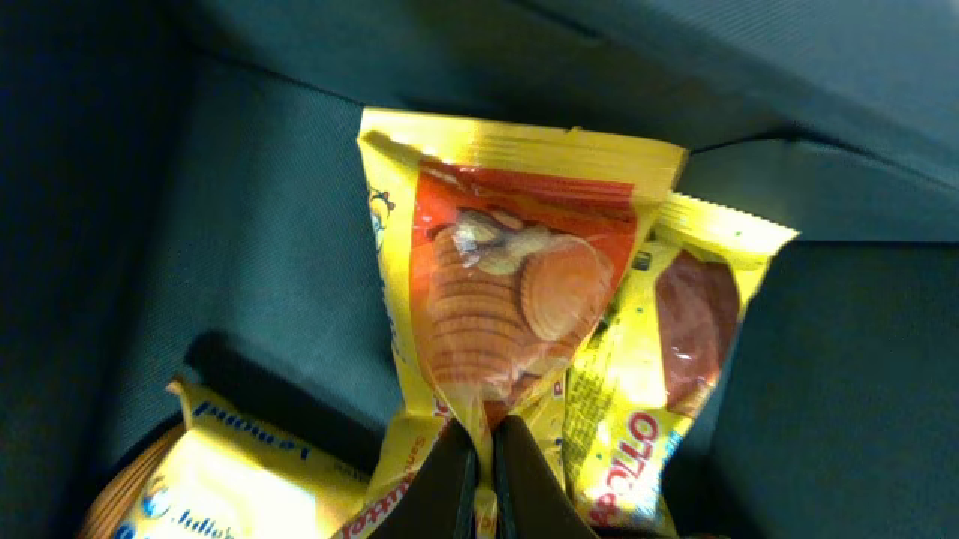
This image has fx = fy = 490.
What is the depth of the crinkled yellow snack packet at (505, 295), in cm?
8.3
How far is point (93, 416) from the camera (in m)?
0.12
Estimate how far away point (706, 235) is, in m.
0.14
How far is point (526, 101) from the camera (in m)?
0.10
